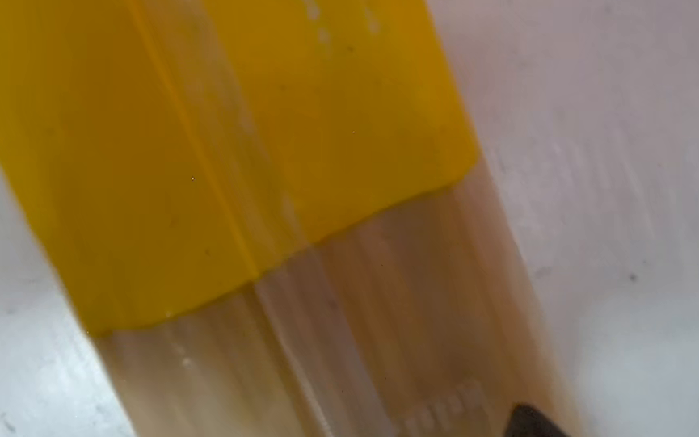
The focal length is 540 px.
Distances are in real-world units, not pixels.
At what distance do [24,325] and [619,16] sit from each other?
0.464ft

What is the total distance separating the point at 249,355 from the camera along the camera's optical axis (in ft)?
0.393

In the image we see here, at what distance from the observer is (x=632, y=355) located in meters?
0.138

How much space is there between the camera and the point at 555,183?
122 millimetres

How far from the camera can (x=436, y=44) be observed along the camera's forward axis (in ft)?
0.353

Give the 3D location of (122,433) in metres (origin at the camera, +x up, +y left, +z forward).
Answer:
(-0.049, 0.057, 0.135)

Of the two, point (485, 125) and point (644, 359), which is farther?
point (644, 359)

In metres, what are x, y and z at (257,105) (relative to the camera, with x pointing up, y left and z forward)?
(0.021, 0.019, 0.104)

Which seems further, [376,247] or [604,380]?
[604,380]

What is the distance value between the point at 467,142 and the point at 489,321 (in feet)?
0.122

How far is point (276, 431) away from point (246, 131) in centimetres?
6.2

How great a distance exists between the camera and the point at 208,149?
0.105 metres

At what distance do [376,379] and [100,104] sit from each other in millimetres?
80

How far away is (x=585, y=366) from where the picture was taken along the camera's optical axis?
138 millimetres

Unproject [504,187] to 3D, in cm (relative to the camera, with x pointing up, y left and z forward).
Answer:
(0.7, -3.1, 12.1)

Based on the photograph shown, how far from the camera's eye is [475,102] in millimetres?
114

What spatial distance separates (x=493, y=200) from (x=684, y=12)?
0.047 metres

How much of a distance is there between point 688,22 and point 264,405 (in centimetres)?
10.9

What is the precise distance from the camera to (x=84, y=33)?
0.307 ft

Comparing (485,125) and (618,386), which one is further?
(618,386)

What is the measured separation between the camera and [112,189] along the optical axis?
0.348 feet
